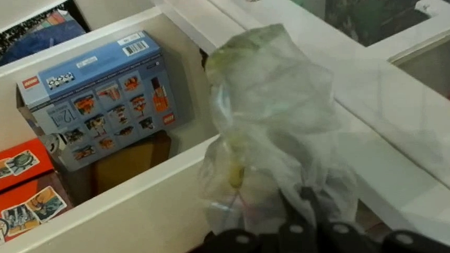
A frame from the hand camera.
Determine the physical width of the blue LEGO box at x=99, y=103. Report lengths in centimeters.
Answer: ~19.6 centimeters
